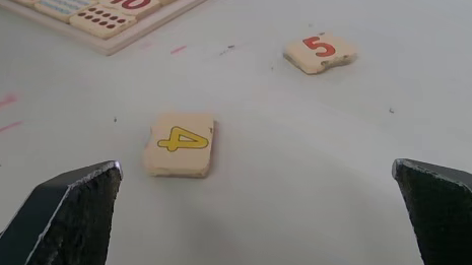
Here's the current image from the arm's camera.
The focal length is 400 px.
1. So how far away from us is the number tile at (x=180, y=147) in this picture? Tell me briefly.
Measured from the camera, the number tile at (x=180, y=147) is 16.2 cm away.
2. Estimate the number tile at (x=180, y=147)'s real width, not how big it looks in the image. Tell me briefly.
The physical width of the number tile at (x=180, y=147) comes out to 2.6 cm.
